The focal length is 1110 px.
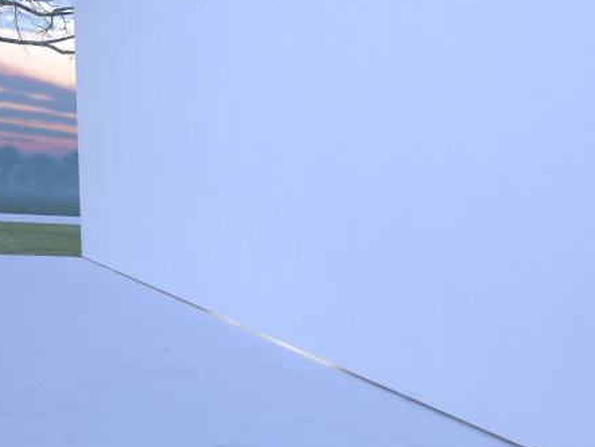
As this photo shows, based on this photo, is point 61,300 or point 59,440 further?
point 61,300

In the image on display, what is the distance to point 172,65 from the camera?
6196 mm

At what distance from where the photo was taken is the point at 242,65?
16.5ft

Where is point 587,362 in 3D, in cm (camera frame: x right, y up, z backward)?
(64, -29, -244)

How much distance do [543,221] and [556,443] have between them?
0.52 meters

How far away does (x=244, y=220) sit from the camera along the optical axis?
196 inches

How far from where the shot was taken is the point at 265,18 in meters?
4.72

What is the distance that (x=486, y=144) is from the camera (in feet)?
9.70

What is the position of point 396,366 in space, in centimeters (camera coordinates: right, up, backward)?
(30, -42, -342)

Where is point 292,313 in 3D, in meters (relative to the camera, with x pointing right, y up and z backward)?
(-0.02, -0.34, -4.36)

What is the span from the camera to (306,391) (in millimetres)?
3415

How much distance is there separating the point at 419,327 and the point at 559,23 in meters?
0.97

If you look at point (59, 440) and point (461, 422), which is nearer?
point (59, 440)

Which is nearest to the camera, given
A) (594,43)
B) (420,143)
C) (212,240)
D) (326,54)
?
(594,43)

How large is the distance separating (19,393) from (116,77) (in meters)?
4.68

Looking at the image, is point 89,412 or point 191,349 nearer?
point 89,412

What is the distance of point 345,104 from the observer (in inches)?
153

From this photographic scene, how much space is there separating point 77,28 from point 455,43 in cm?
628

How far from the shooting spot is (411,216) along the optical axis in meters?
3.37

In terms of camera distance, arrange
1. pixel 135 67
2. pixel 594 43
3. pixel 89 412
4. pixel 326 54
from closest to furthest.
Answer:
pixel 594 43 < pixel 89 412 < pixel 326 54 < pixel 135 67

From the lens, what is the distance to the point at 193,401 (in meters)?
3.16

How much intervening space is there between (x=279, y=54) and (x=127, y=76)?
2.93 metres

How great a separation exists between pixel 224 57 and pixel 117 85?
247cm
